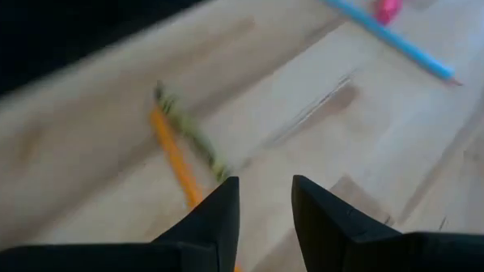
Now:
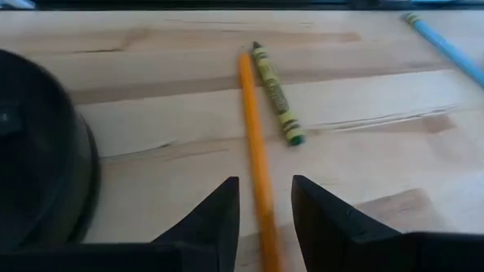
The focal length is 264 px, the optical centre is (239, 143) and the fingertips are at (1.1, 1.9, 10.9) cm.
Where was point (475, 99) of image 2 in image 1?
[370, 51]
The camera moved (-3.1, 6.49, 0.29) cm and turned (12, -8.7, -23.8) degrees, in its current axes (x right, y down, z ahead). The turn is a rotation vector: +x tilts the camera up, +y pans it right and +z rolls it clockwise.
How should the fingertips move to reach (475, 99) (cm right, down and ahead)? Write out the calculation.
In image 1: (370, 51)
Lens distortion: small
With the camera's turn undone = (370, 51) rotated by (-12, 8.7, 23.8) degrees = (436, 174)
Disparity in y = 174 − 99 = 75 px
Pixels from centre = 174 − 143 = 31 px
Depth = (focal length × move down − pixels from centre × move ahead) ÷ disparity = (264 × 6.49 − 31 × 0.29) ÷ 75 = (1713.36 − 8.99) ÷ 75 = 1704.37 ÷ 75 = 22.7 cm
Right of the camera ≈ 20.6 cm
Down from the camera ≈ -3.9 cm
Offset = (right, down, depth) − fingertips = (20.6, -3.9, 22.7) − (1.1, 1.9, 10.9) = (19.5, -5.8, 11.8) cm
Between the fingers? no
